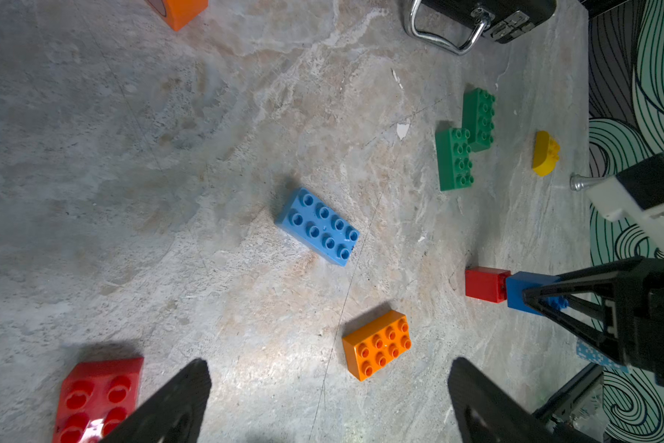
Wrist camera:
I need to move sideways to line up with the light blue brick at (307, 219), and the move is 1.6 centimetres to the left.
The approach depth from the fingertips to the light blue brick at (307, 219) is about 10.8 centimetres.
